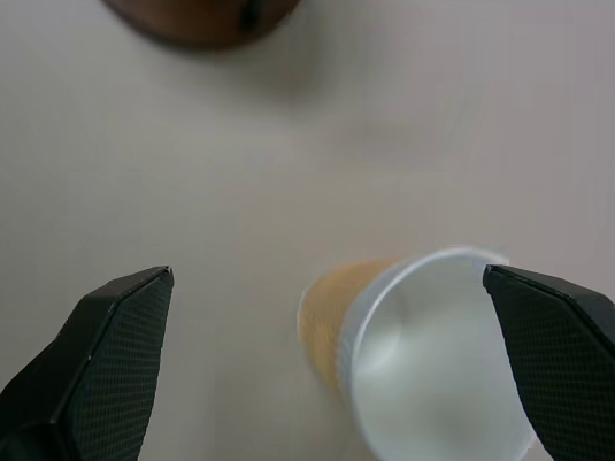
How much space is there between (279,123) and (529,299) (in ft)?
0.481

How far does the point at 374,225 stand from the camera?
0.745 ft

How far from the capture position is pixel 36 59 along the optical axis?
0.580 feet

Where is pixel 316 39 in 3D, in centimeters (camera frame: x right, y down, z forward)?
(0.4, -9.0, 21.3)

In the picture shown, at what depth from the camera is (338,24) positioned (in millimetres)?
216

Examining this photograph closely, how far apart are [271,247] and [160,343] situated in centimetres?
11.8

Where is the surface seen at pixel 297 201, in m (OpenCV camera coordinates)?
(-0.005, -0.014, 0.213)

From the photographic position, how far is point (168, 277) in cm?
9.9

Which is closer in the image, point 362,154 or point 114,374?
point 114,374

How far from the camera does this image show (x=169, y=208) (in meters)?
0.194

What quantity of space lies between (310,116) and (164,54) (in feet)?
0.232

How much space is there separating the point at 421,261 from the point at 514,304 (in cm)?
6.3

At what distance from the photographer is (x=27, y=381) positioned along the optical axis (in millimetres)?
60

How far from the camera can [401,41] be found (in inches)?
9.00

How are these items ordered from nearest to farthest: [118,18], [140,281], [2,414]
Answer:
[2,414] < [140,281] < [118,18]

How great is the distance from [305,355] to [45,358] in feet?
0.530

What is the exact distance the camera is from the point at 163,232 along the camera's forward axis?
19.3 centimetres

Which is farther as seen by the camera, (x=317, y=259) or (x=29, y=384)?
(x=317, y=259)

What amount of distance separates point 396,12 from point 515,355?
7.43 inches

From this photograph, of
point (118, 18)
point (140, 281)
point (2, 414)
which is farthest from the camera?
point (118, 18)

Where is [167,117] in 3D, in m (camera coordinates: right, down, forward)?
(-0.061, -0.049, 0.193)

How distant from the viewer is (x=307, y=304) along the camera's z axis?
211 millimetres
